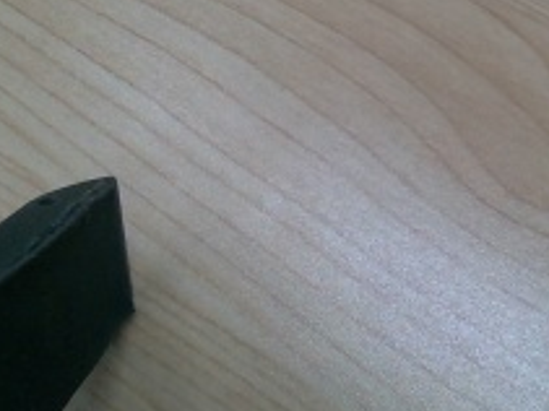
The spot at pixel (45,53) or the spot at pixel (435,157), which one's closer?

The spot at pixel (435,157)

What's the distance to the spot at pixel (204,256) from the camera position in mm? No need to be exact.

~104 mm

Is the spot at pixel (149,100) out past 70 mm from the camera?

Yes

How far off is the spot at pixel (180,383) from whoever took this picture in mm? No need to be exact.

~96 mm

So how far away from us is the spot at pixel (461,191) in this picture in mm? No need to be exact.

~102 mm

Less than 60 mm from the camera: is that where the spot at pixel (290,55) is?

No

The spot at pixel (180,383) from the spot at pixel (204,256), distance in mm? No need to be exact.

~21 mm

